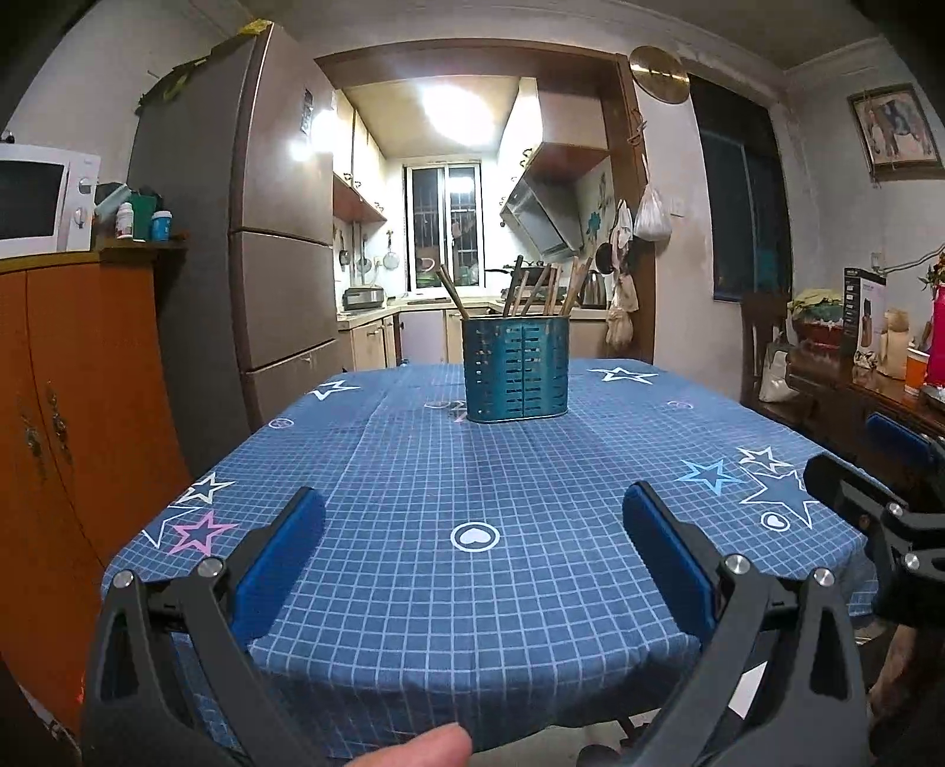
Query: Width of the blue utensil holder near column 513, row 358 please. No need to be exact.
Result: Close to 14 cm.
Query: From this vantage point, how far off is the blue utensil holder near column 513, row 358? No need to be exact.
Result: It's 47 cm away.
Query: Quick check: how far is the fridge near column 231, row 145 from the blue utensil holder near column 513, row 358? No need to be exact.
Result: My estimate is 89 cm.
